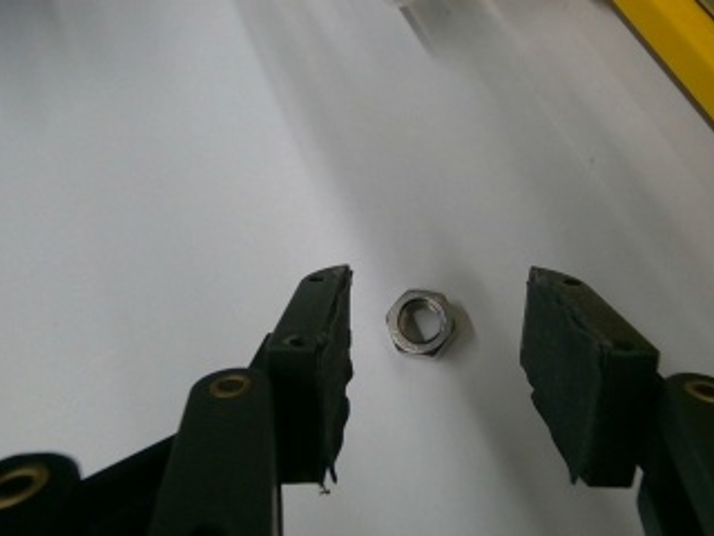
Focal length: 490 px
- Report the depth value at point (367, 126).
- 7.6 inches.
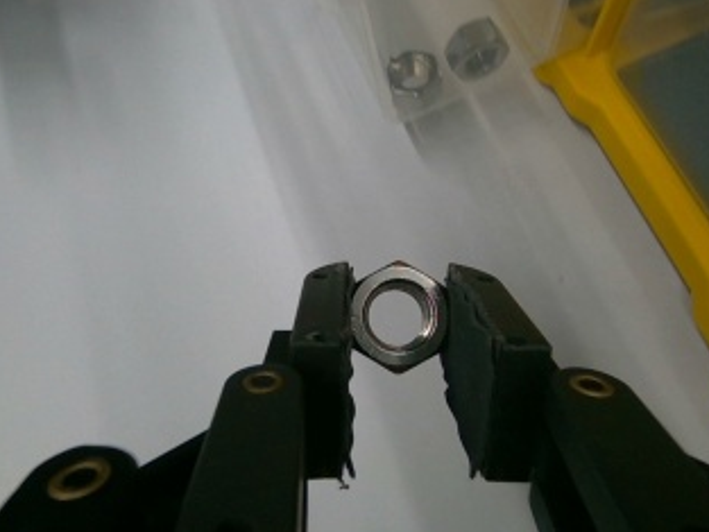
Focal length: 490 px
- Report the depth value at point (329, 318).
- 3.3 inches.
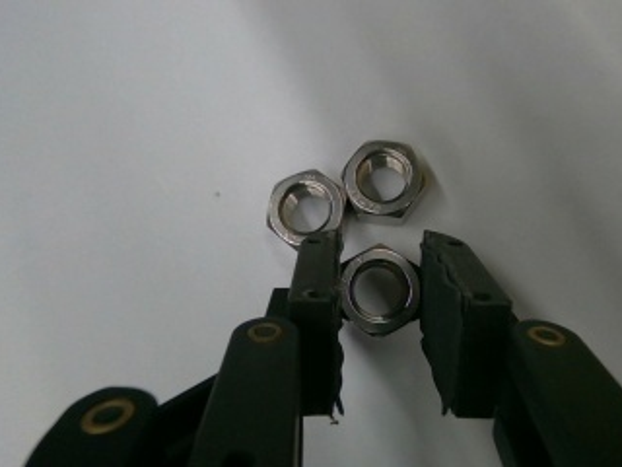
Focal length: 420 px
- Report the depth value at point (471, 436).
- 4.1 inches.
